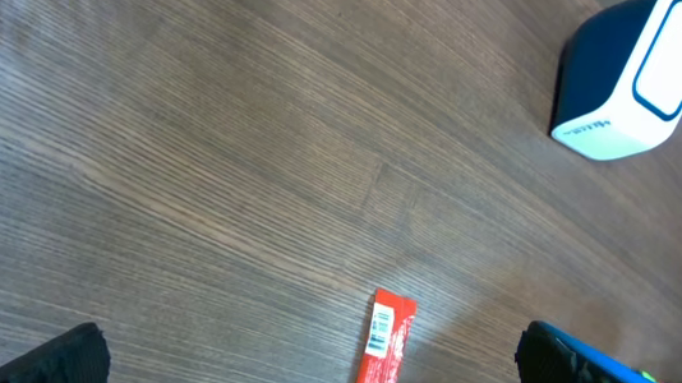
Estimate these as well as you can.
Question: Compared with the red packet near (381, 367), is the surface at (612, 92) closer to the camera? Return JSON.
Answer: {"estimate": false}

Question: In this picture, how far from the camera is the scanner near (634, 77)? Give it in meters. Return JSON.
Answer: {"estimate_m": 0.335}

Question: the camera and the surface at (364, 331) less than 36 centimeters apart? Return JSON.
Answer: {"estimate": true}

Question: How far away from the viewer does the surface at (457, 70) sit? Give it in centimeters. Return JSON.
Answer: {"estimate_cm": 33.6}

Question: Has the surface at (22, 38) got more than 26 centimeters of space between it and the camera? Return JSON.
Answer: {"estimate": false}

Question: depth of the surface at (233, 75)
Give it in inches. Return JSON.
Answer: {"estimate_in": 9.5}

